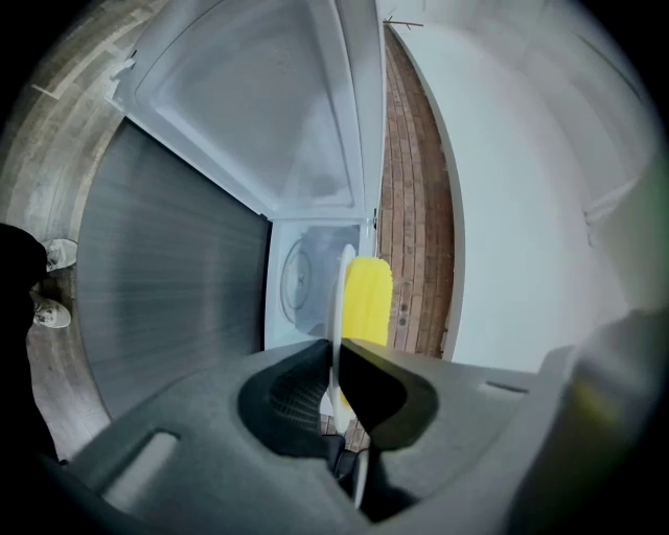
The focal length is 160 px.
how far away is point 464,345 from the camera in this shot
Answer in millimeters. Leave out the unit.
545
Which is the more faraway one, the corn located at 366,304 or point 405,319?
point 405,319
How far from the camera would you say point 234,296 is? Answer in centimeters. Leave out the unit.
26.8
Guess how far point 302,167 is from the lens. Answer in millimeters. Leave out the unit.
178
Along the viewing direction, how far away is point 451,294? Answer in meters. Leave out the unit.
0.676
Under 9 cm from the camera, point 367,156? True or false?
false
